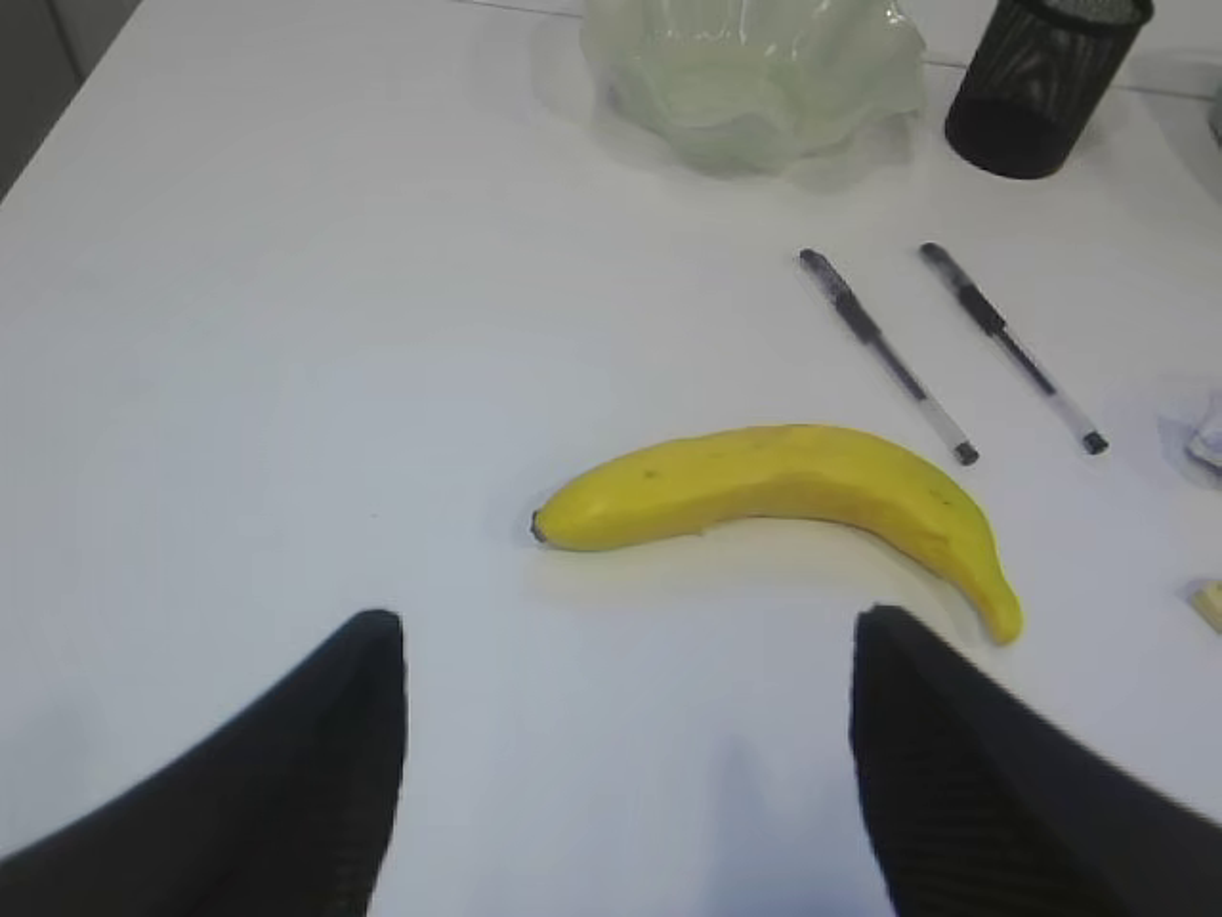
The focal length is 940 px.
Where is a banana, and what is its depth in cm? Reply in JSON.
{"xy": [783, 472], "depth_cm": 38.7}
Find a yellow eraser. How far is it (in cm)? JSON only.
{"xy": [1207, 600], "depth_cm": 40.6}
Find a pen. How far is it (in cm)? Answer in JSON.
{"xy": [846, 304], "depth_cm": 49.9}
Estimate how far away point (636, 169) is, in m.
0.557
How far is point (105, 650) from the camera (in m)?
0.344
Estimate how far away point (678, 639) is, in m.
0.373
